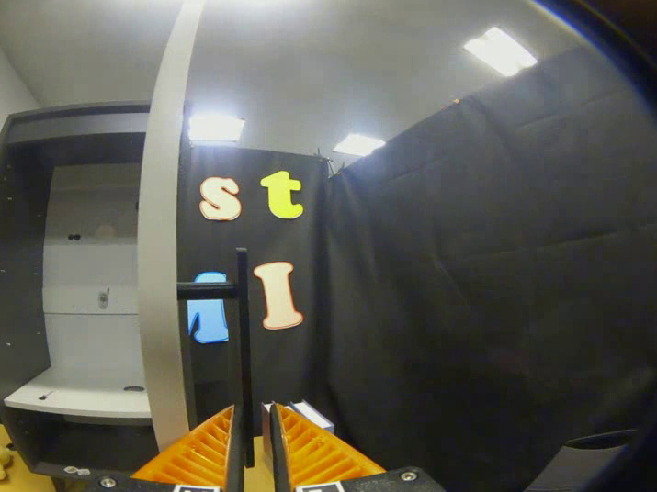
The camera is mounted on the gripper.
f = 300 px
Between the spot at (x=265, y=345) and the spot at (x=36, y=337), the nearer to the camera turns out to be the spot at (x=36, y=337).
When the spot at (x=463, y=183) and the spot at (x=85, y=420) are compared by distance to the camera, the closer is the spot at (x=85, y=420).
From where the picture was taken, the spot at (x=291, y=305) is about 125.4 centimeters away.
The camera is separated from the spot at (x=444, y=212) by 91.0 centimeters.
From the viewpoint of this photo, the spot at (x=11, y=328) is 29.8 centimeters away.
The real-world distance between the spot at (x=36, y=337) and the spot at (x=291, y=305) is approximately 98.5 centimeters.
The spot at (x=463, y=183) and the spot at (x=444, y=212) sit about 12.8 centimeters from each other.
